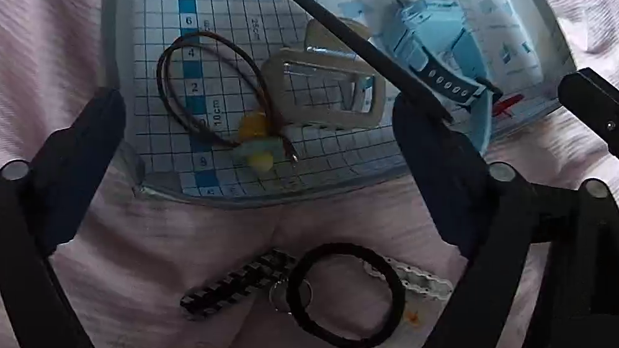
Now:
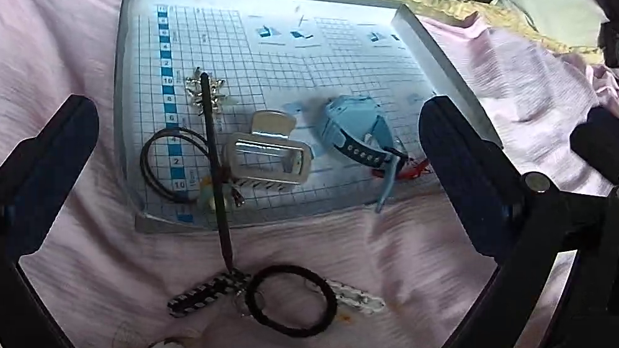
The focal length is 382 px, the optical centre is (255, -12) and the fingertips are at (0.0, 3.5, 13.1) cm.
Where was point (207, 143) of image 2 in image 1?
[240, 56]
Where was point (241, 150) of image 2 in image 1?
[287, 72]
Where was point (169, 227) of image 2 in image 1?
[181, 194]
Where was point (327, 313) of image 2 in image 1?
[392, 314]
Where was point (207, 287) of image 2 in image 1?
[235, 278]
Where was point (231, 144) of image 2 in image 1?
[275, 65]
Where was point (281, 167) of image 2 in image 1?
[340, 97]
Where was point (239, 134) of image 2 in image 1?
[286, 49]
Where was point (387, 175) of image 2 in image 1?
[479, 116]
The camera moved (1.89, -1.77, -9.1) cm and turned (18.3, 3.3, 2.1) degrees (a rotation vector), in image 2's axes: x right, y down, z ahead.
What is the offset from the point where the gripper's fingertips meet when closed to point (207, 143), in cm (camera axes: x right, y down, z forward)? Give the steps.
Match in image 1: (240, 56)
Lens distortion: too large to triangulate
Depth by eye ~ 25.2 cm
Right of the camera ~ -3.4 cm
Down from the camera ~ 10.9 cm
From the fingertips = (right, down, depth) - fingertips = (-3.4, 10.9, 25.2) - (0.0, 3.5, 13.1) = (-3.4, 7.4, 12.1) cm
Would the fingertips close on that exact spot? no
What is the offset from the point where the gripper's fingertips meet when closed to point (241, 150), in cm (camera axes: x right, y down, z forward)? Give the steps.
Match in image 1: (287, 72)
Lens distortion: too large to triangulate
Depth by eye ~ 24.7 cm
Right of the camera ~ -0.9 cm
Down from the camera ~ 11.1 cm
From the fingertips = (right, down, depth) - fingertips = (-0.9, 11.1, 24.7) - (0.0, 3.5, 13.1) = (-0.9, 7.6, 11.6) cm
Would the fingertips close on that exact spot? no
